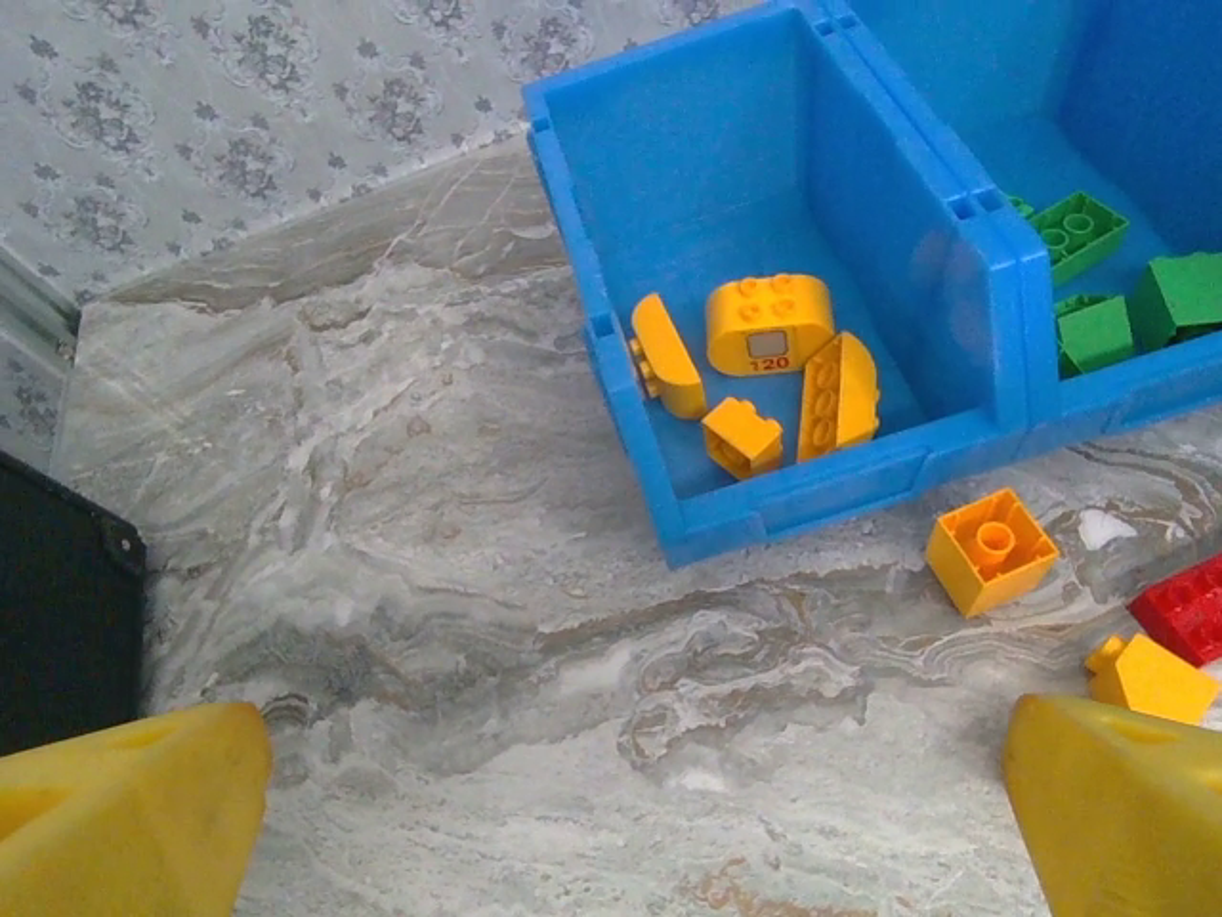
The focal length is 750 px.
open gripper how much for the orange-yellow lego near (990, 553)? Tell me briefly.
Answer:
roughly 4.5 cm
